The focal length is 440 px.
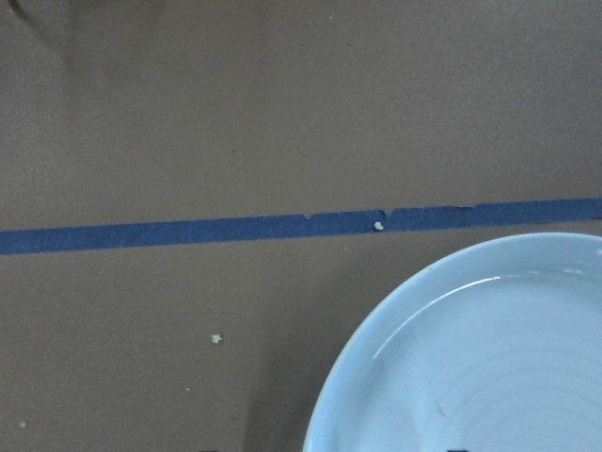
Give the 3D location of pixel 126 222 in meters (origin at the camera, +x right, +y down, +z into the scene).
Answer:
(-0.071, -0.002, 0.177)

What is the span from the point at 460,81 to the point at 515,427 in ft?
0.464

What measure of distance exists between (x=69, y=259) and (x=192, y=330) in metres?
0.057

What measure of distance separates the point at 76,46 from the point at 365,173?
139 mm

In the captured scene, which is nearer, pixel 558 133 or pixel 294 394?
pixel 294 394

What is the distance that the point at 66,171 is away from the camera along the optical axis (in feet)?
0.593

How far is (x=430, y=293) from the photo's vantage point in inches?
6.41

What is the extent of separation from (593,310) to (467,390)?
0.188 feet

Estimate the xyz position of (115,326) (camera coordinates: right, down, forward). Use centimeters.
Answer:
(-7.2, 3.8, 16.8)

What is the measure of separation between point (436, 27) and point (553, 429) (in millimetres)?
172

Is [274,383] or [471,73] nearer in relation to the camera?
[274,383]

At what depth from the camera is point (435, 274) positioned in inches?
6.30

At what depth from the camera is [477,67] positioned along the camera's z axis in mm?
194

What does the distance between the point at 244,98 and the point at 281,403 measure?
125 mm

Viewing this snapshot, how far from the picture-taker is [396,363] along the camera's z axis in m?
0.161

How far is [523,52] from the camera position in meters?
0.196

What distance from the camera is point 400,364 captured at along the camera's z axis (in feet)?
0.527

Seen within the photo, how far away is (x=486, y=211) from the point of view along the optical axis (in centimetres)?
18.1

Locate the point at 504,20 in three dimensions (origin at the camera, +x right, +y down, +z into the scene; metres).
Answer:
(0.093, -0.095, 0.199)

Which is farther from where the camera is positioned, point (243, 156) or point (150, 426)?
point (243, 156)

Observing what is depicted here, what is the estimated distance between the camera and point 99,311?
0.170 m
